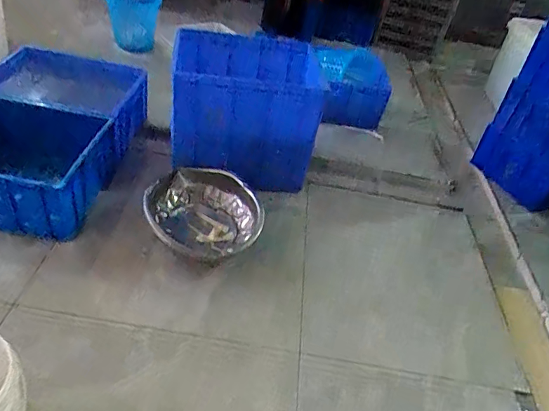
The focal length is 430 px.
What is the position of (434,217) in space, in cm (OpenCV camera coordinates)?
(62.2, 4.5, 169.0)

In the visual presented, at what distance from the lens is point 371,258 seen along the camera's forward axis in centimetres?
151.9

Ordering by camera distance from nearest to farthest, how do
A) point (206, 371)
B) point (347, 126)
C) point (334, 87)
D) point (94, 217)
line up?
1. point (206, 371)
2. point (94, 217)
3. point (334, 87)
4. point (347, 126)

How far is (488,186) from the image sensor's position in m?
1.999

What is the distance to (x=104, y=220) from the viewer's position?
149.0cm

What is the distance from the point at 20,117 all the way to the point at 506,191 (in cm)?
202.9

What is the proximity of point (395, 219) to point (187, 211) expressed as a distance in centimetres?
79.3

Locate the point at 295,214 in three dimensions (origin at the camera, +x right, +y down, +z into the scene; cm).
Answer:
(7.9, 3.3, 161.0)

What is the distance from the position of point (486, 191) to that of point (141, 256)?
5.004ft

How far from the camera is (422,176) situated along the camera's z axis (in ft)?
6.504

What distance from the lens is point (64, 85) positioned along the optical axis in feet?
5.285

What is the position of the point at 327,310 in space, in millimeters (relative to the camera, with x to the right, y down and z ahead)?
(167, 330, 1367)

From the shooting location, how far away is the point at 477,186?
194.0 centimetres

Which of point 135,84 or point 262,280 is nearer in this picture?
point 262,280

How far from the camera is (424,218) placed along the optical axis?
5.577 feet

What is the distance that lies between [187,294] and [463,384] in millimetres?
819

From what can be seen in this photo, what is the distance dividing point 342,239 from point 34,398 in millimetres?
1045

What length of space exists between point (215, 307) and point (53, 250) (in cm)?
54.3

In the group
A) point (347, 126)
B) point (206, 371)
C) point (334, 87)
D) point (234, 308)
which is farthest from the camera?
point (347, 126)

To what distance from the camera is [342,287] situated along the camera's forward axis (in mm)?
1432

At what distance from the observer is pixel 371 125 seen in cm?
211.0

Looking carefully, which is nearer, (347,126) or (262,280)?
(262,280)

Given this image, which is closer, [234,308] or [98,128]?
[234,308]
